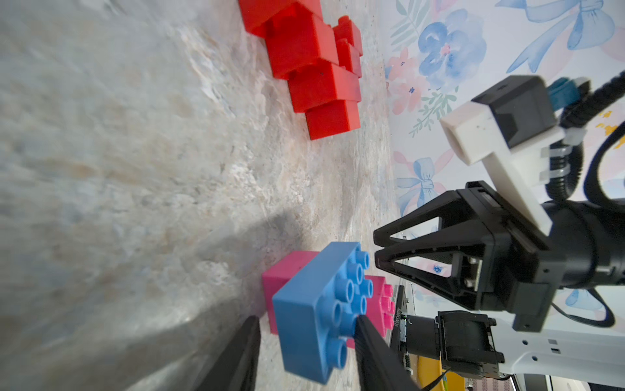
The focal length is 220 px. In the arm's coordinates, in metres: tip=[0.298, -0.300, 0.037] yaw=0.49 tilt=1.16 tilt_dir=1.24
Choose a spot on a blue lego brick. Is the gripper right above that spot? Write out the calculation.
Blue lego brick: at (320, 303)
Spot straight below the gripper: (308, 322)
Error right in the image ≈ -0.011 m (measured parallel to the ground, though from here the point appears right of the landing spot)
Error up in the image ≈ 0.011 m
Image right, in the arm's axes = (cos(yaw), sin(yaw)) = (cos(0.49), sin(0.49)) = (0.882, 0.471)
Image up, in the arm's axes = (-sin(yaw), cos(yaw)) = (-0.471, 0.882)
Move = error right × image right + error up × image up = -0.011 × (0.882, 0.471) + 0.011 × (-0.471, 0.882) = (-0.015, 0.005) m
Target = tip + move = (0.298, -0.300) + (-0.015, 0.005) = (0.283, -0.295) m
Length of the move = √((-0.015)² + 0.005²) = 0.016 m
Lined up (within 0.02 m)? 0.016 < 0.02, so yes
